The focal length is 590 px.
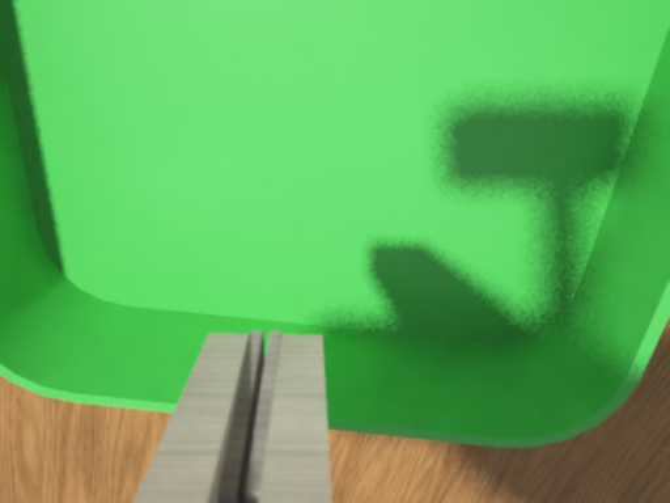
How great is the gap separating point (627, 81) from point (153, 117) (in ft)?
0.531

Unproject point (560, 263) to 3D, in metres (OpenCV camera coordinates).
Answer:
(0.088, 0.005, 0.231)

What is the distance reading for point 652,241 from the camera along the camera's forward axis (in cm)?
18.3

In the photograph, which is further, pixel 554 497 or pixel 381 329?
pixel 554 497

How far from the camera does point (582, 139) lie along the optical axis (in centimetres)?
20.6

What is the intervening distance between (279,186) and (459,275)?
0.080 m

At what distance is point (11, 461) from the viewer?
1.047 feet

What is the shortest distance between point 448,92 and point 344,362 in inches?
4.30

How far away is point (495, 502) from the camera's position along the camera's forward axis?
310 millimetres

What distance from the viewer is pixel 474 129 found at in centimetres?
20.6

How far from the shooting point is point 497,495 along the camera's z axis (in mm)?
307

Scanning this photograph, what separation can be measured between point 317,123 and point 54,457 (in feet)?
0.772

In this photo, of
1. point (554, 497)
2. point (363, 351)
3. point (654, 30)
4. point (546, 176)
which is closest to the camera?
point (654, 30)

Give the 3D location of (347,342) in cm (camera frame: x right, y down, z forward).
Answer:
(0.5, 3.8, 24.6)

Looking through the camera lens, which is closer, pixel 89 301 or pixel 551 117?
pixel 551 117

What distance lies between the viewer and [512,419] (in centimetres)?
21.5

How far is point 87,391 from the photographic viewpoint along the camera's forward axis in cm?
21.2
